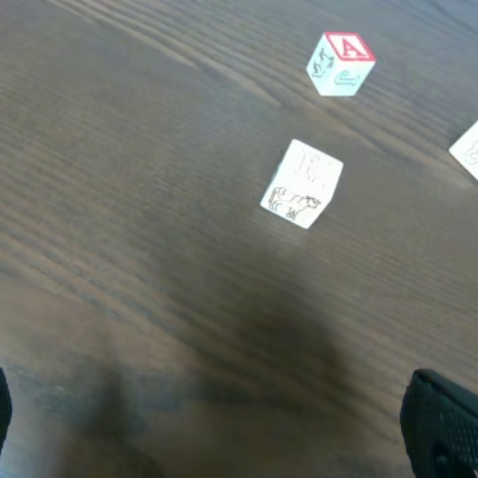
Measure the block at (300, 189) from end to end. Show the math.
Actual size ≈ 4.0 cm
Edge pixels: (286, 219), (319, 152)
Apparent size = √((319 - 286)² + (219 - 152)²) = 75 px
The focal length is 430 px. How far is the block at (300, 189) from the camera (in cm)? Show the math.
Depth = focal length · actual size / apparent size = 430 · 4.0 / 75 = 22.9 cm
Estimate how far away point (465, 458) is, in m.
0.074
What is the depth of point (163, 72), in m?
0.280
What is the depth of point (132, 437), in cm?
17.0
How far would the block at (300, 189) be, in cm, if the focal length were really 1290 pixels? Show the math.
Depth = focal length · actual size / apparent size = 1290 · 4.0 / 75 = 68.8 cm
